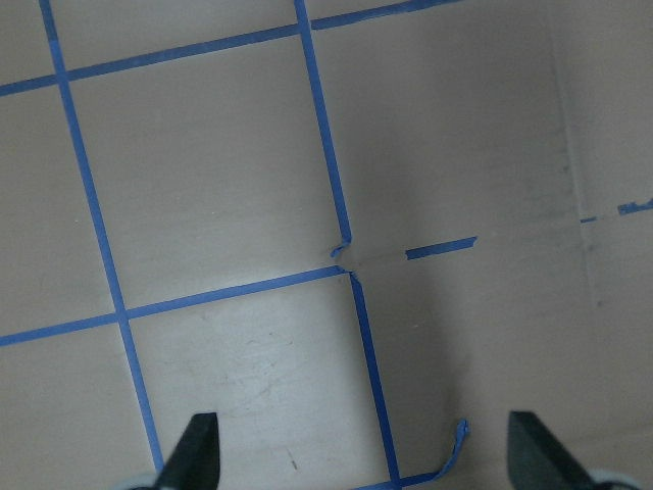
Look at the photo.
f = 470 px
Q1. How far is the spot at pixel (242, 121) from me, looking through this camera? Round it.
A1. ~47 centimetres

Q2. What is the direct line distance between the spot at pixel (74, 393) and the spot at pixel (416, 389)? Round it.
A2. ~36 centimetres

Q3. Give the depth of the spot at pixel (100, 325) relative to the camera. Round it.
A3. ~49 centimetres

